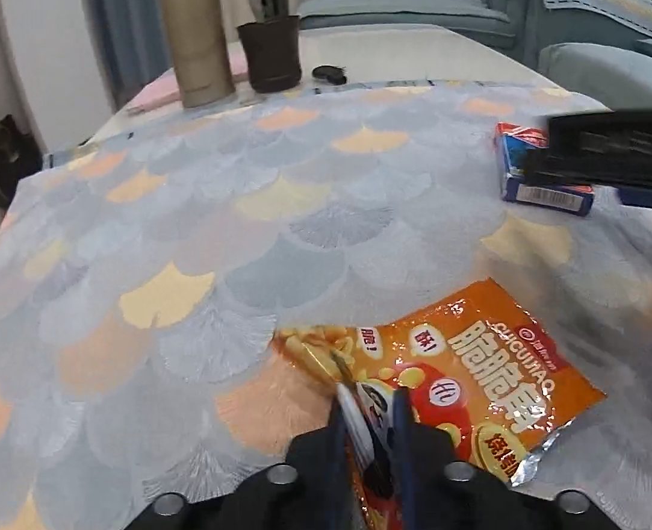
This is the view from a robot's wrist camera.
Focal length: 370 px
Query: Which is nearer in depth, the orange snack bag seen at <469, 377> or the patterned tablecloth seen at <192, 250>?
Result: orange snack bag
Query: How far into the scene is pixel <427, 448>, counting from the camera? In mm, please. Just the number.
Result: 79
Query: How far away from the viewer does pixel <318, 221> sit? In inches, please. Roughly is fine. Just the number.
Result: 8
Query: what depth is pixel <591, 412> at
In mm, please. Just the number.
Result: 107
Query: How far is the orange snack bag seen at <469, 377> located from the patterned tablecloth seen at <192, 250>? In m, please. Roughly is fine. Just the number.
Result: 0.16
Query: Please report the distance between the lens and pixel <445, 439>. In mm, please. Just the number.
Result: 83
